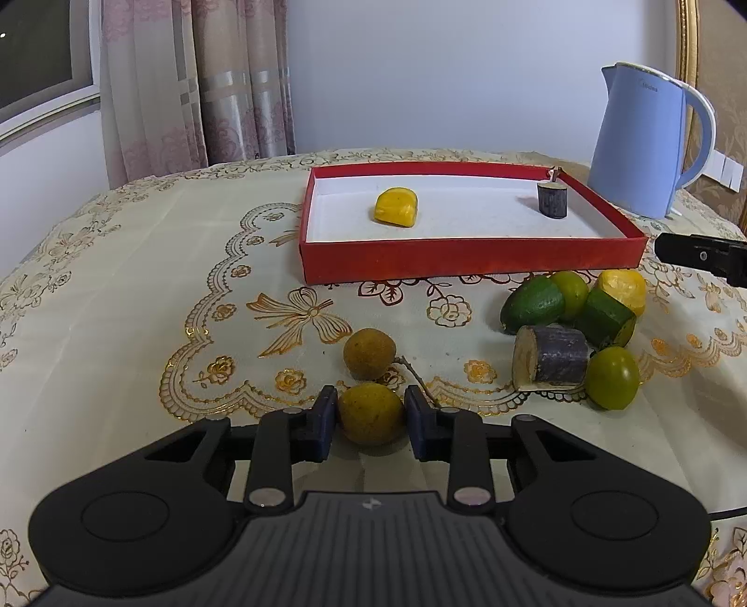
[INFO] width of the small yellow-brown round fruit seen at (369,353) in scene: 2.5 centimetres.
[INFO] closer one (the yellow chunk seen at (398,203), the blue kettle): The yellow chunk.
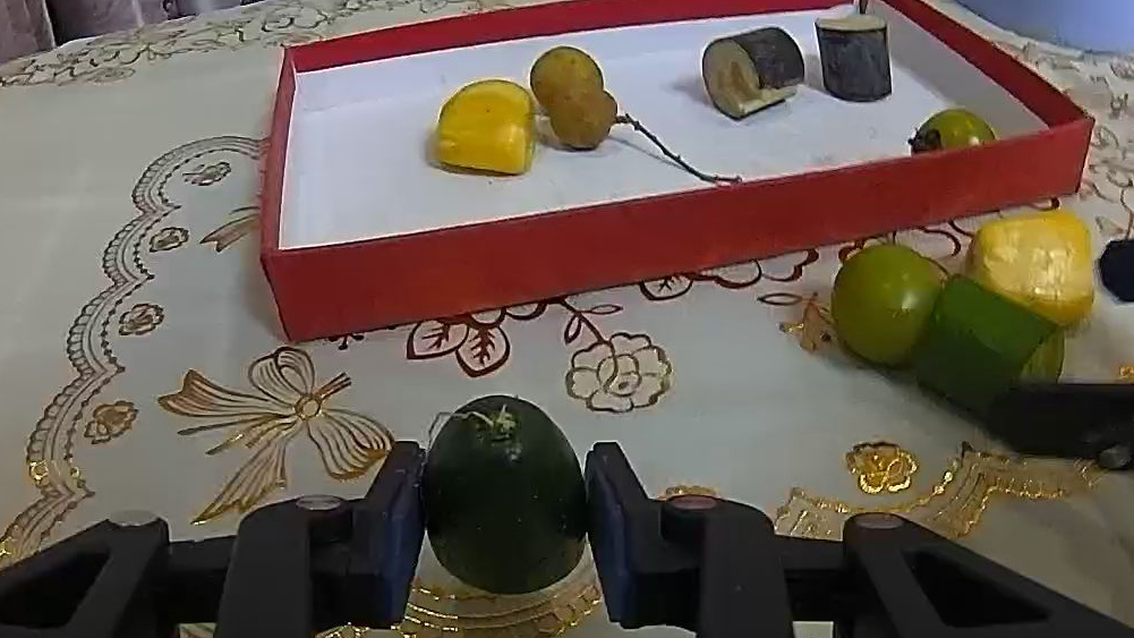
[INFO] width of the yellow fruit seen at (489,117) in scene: 3.9 centimetres.
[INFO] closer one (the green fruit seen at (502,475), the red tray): The green fruit.
